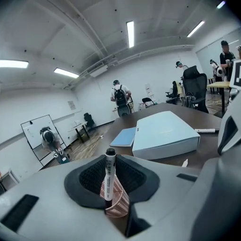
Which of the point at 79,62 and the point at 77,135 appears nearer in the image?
the point at 79,62

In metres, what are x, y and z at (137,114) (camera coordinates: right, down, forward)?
(0.227, -0.086, 0.962)

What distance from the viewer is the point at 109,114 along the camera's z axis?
4.083 metres

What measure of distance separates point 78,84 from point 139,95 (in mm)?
3873

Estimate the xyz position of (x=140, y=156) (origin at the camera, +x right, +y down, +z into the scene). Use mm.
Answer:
(80, 138, 257)

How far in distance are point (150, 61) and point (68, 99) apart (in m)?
5.010

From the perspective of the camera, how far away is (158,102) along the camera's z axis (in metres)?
3.486

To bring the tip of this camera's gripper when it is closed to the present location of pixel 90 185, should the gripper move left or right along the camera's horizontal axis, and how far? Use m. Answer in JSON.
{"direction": "left", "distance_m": 0.021}

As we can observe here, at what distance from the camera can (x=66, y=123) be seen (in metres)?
2.861

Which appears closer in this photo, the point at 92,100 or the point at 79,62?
the point at 79,62

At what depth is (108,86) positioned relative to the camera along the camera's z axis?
12.129ft

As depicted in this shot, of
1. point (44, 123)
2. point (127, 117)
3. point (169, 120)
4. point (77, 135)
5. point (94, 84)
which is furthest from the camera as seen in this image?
point (94, 84)

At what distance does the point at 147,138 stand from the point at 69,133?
3715 millimetres

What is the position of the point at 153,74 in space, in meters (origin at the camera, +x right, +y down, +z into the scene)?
(1.761, -2.332, 3.188)

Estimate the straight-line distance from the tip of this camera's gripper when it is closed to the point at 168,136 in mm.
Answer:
225

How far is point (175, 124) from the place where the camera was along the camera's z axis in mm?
287

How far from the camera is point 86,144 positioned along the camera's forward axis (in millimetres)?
2483

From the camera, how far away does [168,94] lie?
3.130 m

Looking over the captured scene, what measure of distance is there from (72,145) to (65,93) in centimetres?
297.4

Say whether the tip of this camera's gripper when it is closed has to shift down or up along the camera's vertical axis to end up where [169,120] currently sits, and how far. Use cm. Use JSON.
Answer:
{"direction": "up", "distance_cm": 5.2}

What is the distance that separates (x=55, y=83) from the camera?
243.3 centimetres

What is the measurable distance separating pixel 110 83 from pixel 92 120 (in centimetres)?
248.0

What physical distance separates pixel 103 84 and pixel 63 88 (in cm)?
242.1

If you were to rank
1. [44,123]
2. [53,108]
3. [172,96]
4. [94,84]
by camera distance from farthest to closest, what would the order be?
[94,84] → [172,96] → [53,108] → [44,123]

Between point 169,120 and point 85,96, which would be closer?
point 169,120

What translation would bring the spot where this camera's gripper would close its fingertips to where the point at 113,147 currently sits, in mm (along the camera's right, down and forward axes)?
(-32, 113, 315)

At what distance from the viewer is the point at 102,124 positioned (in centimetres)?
431.7
